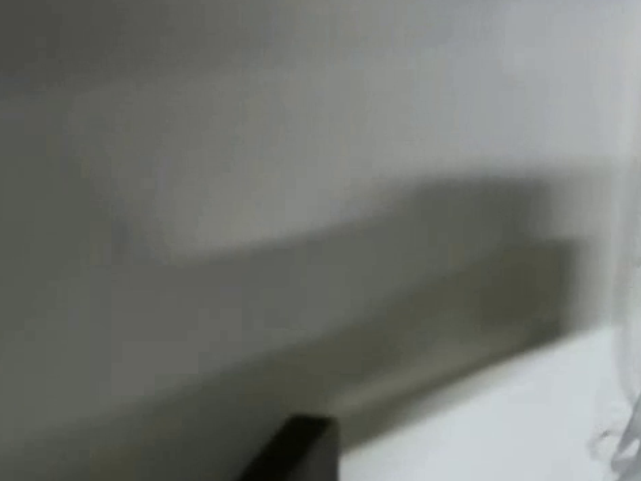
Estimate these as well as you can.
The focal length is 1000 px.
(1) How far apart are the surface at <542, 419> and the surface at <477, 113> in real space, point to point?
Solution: 7.2 centimeters
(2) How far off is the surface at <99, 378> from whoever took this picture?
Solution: 12.1 centimeters
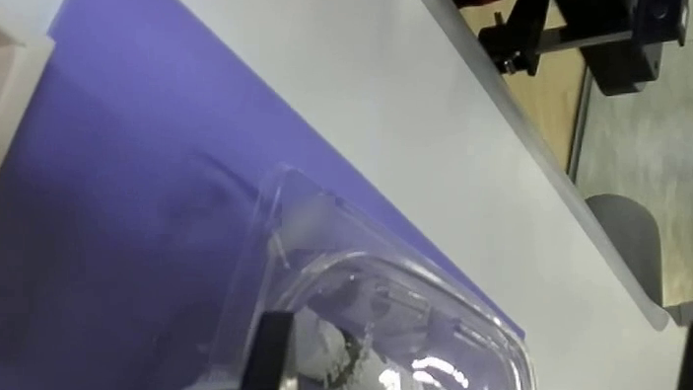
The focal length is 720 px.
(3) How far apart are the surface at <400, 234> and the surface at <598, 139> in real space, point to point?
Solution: 267.2 centimeters
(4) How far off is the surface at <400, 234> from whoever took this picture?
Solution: 33.9 centimeters
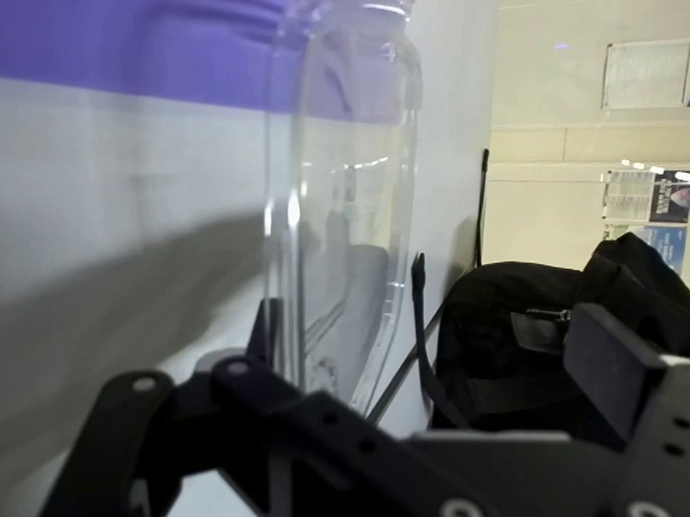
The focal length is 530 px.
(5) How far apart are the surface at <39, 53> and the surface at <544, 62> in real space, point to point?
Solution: 526.0 centimeters
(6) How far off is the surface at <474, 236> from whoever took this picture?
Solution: 85.0 centimeters
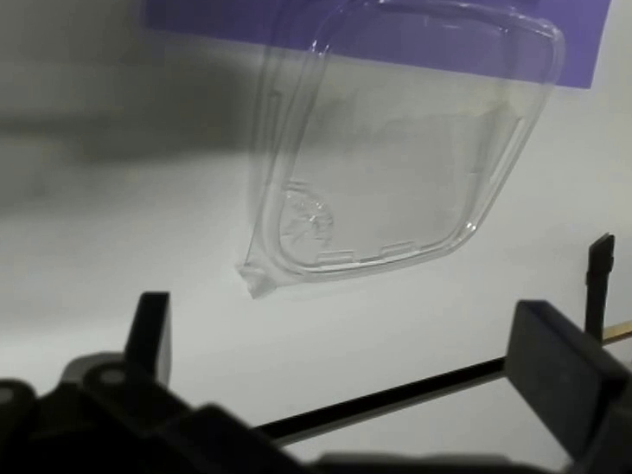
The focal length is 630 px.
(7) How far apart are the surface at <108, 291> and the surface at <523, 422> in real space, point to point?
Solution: 41.2 centimeters
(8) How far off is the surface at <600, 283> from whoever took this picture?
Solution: 55.9 centimeters
